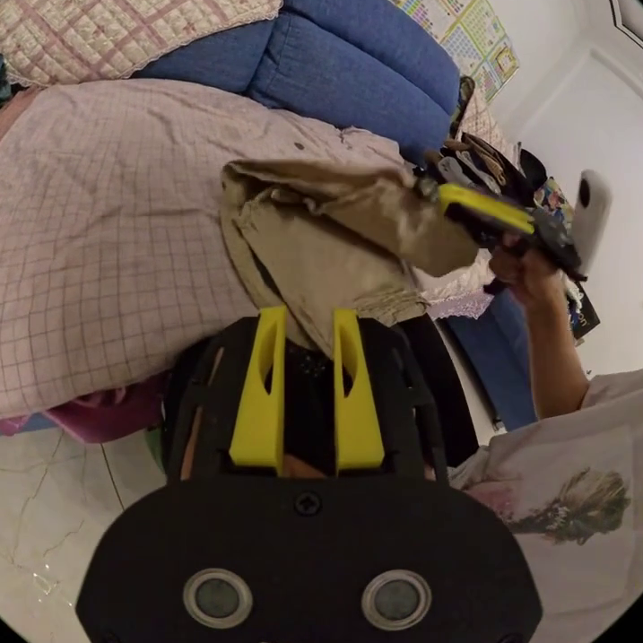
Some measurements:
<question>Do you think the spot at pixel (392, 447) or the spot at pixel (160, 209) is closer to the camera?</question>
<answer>the spot at pixel (392, 447)</answer>
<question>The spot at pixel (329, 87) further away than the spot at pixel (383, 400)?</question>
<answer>yes</answer>
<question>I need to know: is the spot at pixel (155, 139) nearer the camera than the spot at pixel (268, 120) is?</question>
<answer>yes</answer>
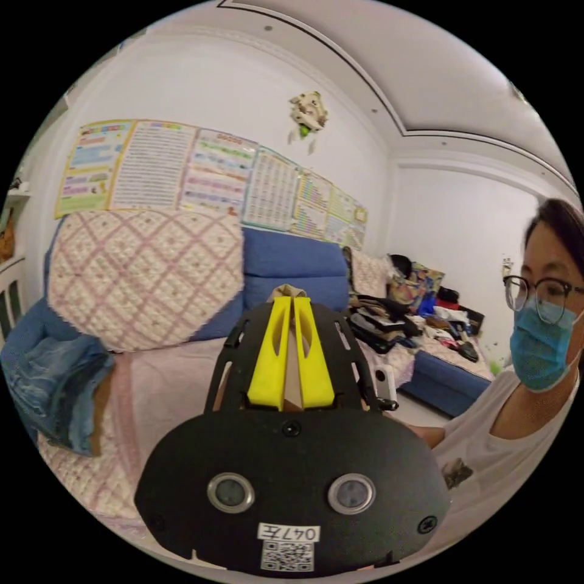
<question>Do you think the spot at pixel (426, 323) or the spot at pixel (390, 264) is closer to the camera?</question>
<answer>the spot at pixel (426, 323)</answer>
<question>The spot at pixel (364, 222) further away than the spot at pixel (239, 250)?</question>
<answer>yes</answer>
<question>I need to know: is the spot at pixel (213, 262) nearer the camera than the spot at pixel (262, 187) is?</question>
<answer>yes</answer>
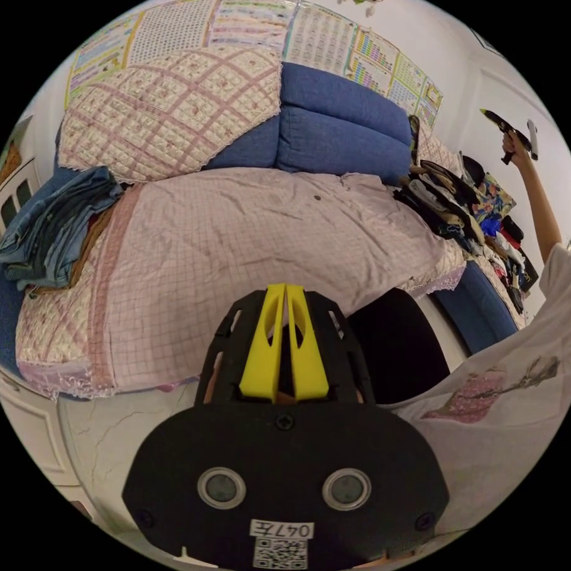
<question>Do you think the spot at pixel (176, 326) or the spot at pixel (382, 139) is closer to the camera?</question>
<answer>the spot at pixel (176, 326)</answer>
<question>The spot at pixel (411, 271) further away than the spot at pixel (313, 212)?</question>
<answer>no</answer>
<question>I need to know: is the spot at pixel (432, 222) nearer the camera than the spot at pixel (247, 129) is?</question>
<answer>no</answer>
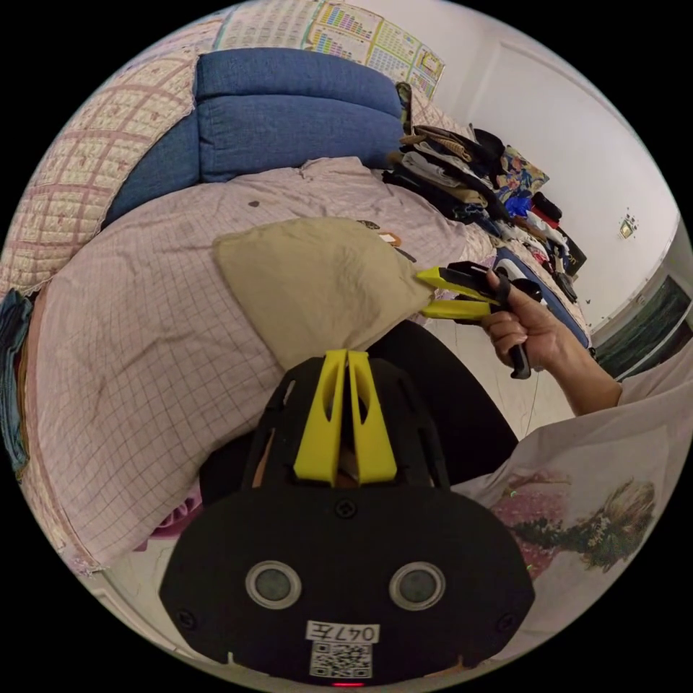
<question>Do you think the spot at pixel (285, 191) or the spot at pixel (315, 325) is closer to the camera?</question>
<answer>the spot at pixel (315, 325)</answer>
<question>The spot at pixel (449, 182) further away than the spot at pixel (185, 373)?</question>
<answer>yes</answer>
